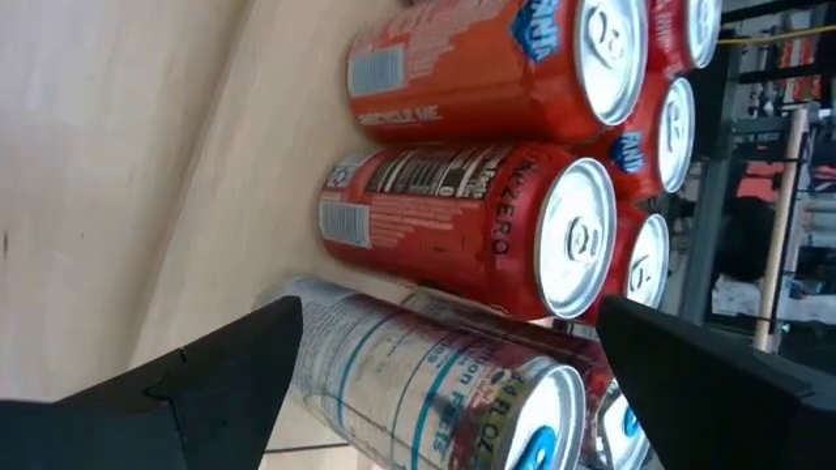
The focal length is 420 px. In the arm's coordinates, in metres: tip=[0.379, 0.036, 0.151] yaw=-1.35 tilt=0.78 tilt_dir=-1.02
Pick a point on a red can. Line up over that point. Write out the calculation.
Red can: pixel (494, 69)
Going straight down, the gripper lands at: (265, 254)
Gap right in the image ≈ 0.039 m
Gap up in the image ≈ 0.070 m
Image right, in the arm's axes = (cos(yaw), sin(yaw)) = (cos(-1.35), sin(-1.35)) = (0.219, -0.976)
Image up, in the arm's axes = (-sin(yaw), cos(yaw)) = (0.976, 0.219)
Move = gap right · image right + gap up · image up = 0.039 · (0.219, -0.976) + 0.070 · (0.976, 0.219) = (0.077, -0.023) m
Target = tip + move = (0.379, 0.036) + (0.077, -0.023) = (0.456, 0.013) m
Length of the move = √(0.077² + (-0.023)²) = 0.080 m
Lined up before moving (within 0.02 m)? 0.080 ≥ 0.02, so no
